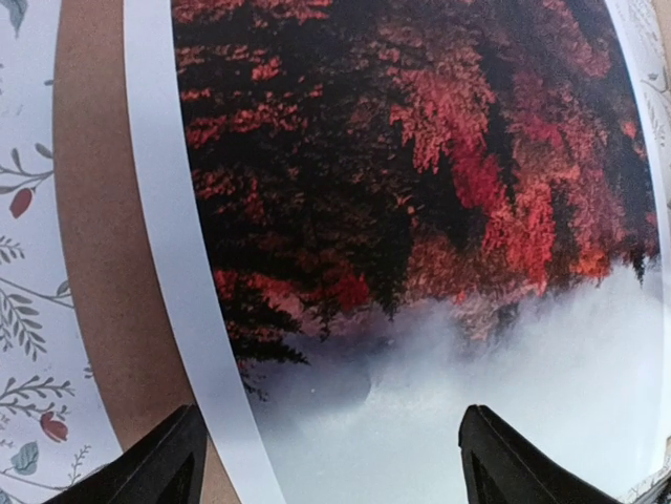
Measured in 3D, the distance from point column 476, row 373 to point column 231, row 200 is 117 mm.
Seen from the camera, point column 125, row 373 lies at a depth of 98 mm.
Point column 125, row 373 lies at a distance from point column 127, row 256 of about 38 mm.
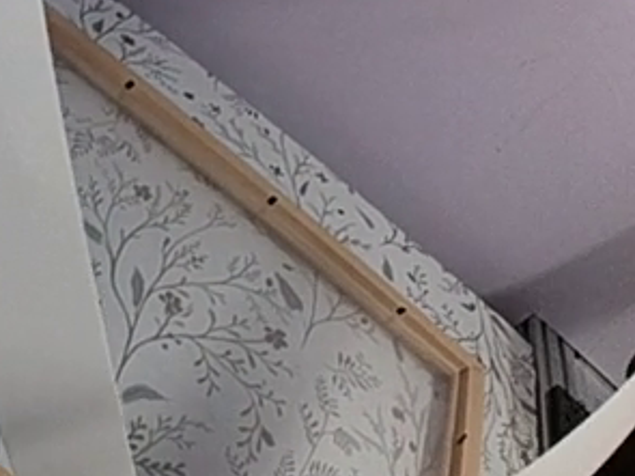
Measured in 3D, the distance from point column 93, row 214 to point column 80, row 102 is 112 mm.
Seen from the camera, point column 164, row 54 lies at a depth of 624 mm.
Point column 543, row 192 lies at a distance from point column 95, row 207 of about 461 mm.
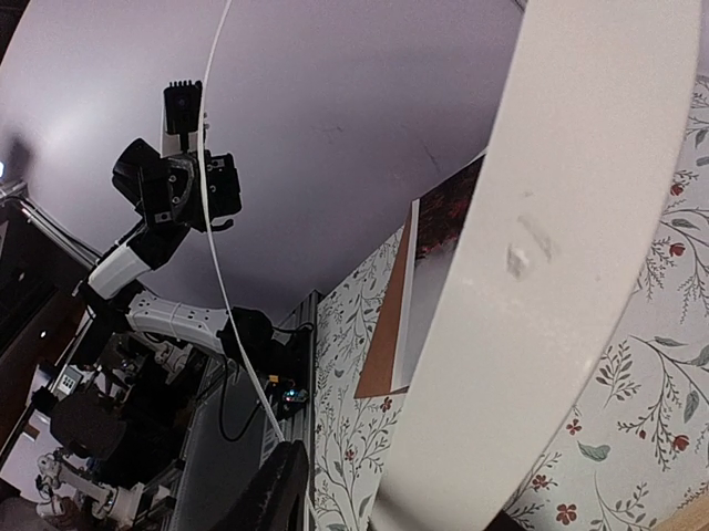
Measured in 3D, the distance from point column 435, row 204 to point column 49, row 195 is 852 mm.
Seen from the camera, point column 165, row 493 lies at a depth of 743 mm.
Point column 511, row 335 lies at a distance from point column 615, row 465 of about 244 mm.
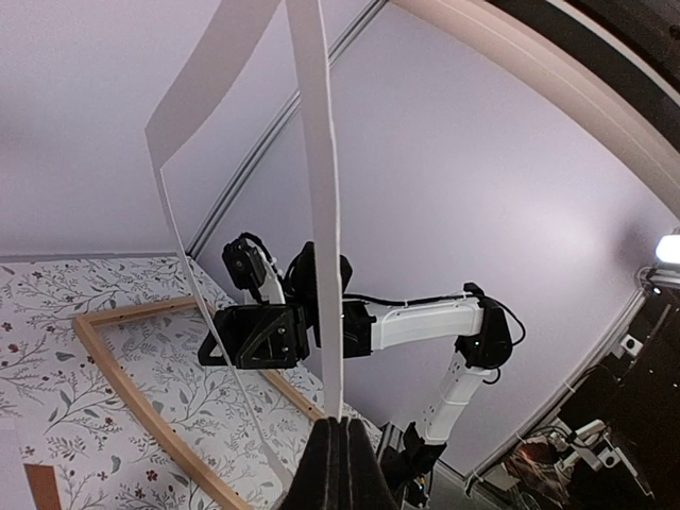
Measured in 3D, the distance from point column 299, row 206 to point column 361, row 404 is 547 mm.
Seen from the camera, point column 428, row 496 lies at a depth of 660 mm.
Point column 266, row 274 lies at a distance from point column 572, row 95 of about 1648 mm.
